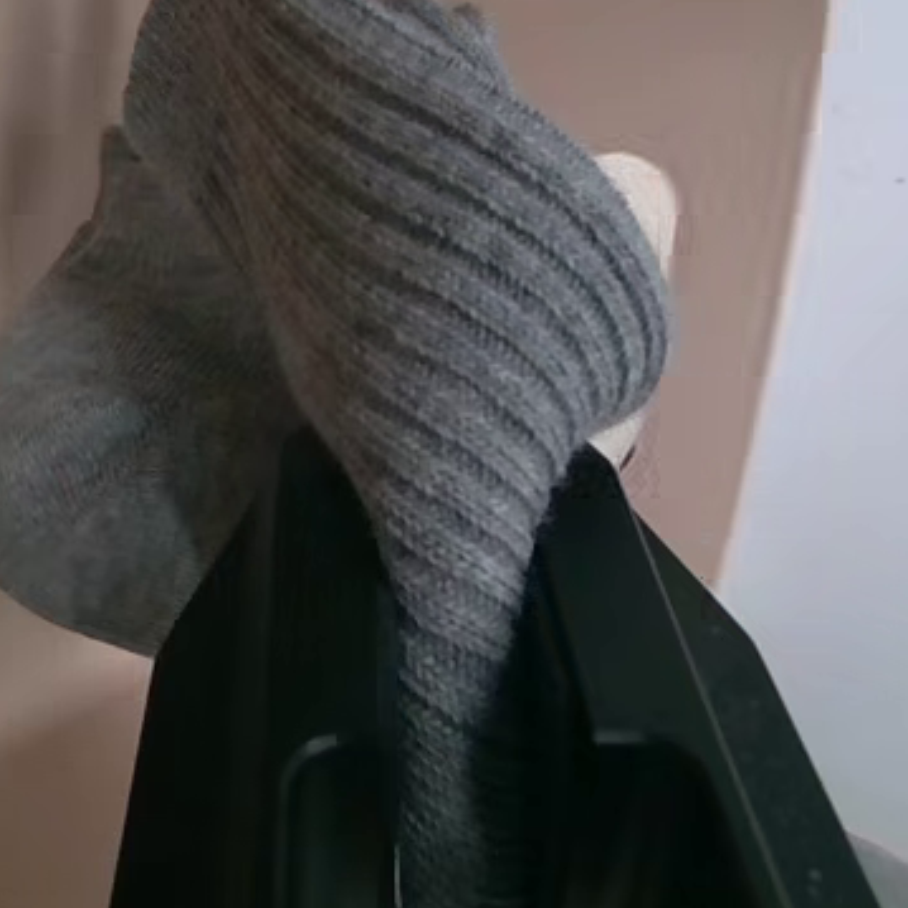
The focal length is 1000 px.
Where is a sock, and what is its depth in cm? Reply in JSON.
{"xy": [451, 274], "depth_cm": 6.5}
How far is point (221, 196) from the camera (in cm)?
8.5
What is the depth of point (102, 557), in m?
0.103
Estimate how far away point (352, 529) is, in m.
0.066
